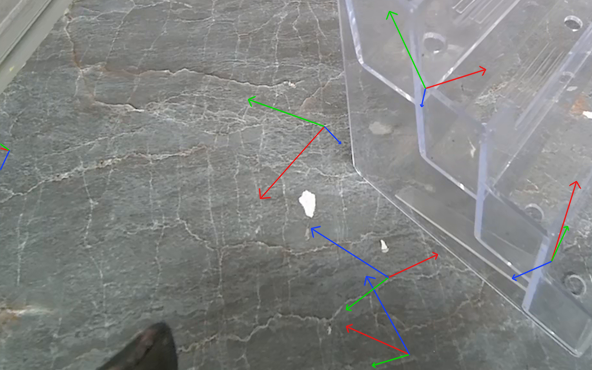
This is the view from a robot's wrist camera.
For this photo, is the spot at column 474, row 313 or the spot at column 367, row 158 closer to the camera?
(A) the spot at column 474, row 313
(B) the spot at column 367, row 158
A
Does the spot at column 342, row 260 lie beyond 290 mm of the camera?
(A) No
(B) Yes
A
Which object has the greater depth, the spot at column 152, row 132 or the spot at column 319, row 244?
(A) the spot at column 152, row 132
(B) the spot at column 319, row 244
A
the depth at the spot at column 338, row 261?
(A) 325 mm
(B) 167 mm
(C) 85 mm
B
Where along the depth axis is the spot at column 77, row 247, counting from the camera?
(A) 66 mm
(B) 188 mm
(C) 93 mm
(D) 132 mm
B
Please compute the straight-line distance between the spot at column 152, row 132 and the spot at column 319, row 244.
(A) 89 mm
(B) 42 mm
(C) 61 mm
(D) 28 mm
A
